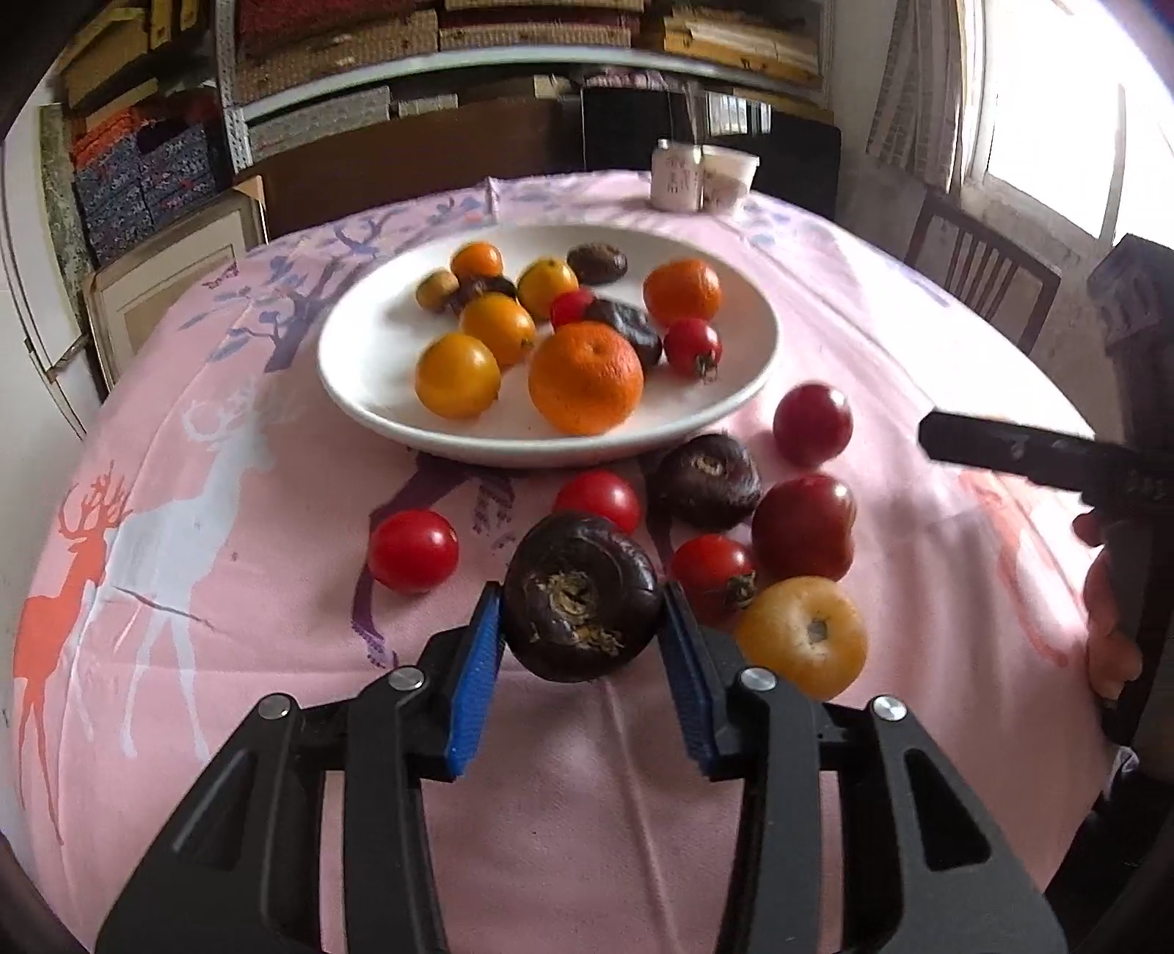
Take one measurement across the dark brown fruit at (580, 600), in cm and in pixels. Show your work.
True span: about 4.5 cm
Opposite edges: (564, 682), (598, 517)
Span in pixels = sqrt((598 - 564)^2 + (682 - 517)^2) = 168 px
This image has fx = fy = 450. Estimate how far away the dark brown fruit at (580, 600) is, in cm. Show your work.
Distance = focal length * true span / span in pixels = 450 * 4.5 / 168 = 12.1 cm
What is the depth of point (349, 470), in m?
0.188
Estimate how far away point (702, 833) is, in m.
0.096
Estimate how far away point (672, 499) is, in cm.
16.2
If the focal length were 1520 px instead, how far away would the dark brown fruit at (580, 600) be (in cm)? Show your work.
Distance = focal length * true span / span in pixels = 1520 * 4.5 / 168 = 40.7 cm
